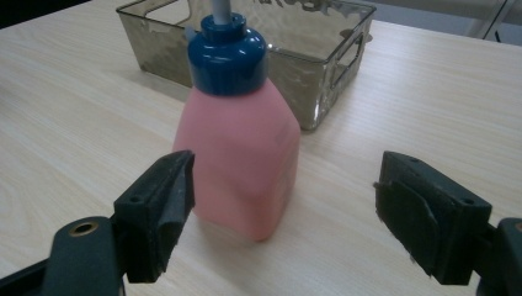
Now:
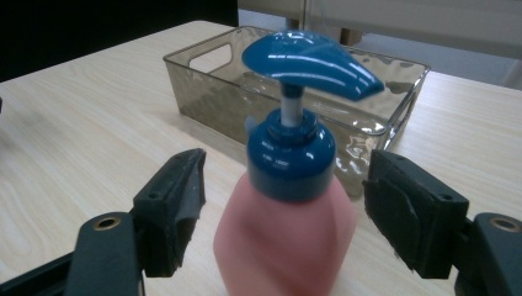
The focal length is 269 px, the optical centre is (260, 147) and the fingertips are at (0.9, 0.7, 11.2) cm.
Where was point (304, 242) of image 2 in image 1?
[247, 133]
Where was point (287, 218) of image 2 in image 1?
[229, 113]
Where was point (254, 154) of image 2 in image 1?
[194, 57]
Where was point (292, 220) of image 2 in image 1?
[233, 113]
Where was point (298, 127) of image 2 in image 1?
[228, 24]
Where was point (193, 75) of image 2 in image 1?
[150, 26]
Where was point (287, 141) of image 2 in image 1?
[220, 36]
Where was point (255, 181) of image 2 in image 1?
[198, 83]
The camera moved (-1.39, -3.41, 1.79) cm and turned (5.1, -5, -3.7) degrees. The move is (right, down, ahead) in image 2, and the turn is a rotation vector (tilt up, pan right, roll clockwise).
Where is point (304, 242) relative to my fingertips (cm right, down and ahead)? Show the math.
Match in image 1: (247, 133)
Lens distortion: small
With the camera's turn undone = (247, 133) rotated by (-5.1, 5, 3.7) degrees = (271, 157)
Shift in y = 157 - 242 = -85 px
Pixels from centre = 157 - 147 = 10 px
Depth = (focal length * move down - pixels from centre * move ahead) / shift = (269 * (-3.41) - 10 * 1.79) / (-85) = (-917.29 - 17.9) / (-85) = -935.19 / (-85) = 11.0 cm
Right of the camera = (x - centre x) * depth / focal length = (304 - 260) * 11.0 / 269 = 1.8 cm
Down from the camera = (y - centre y) * depth / focal length = (242 - 147) * 11.0 / 269 = 3.9 cm
From the fingertips = (right, down, depth) - fingertips = (1.8, 3.9, 11.0) - (0.9, 0.7, 11.2) = (0.9, 3.2, -0.2) cm
Is that point where the fingertips would close? no
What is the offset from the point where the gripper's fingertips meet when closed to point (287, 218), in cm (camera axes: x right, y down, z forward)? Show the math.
Match in image 1: (229, 113)
Lens distortion: small
With the camera's turn undone = (229, 113) rotated by (-5.1, 5, 3.7) degrees = (254, 136)
Shift in y = 136 - 218 = -82 px
Pixels from centre = 136 - 147 = -11 px
Depth = (focal length * move down - pixels from centre * move ahead) / shift = (269 * (-3.41) - (-11) * 1.79) / (-82) = (-917.29 - (-19.69)) / (-82) = -897.6 / (-82) = 10.9 cm
Right of the camera = (x - centre x) * depth / focal length = (287 - 260) * 10.9 / 269 = 1.1 cm
Down from the camera = (y - centre y) * depth / focal length = (218 - 147) * 10.9 / 269 = 2.9 cm
From the fingertips = (right, down, depth) - fingertips = (1.1, 2.9, 10.9) - (0.9, 0.7, 11.2) = (0.2, 2.2, -0.3) cm
Is that point where the fingertips would close? no
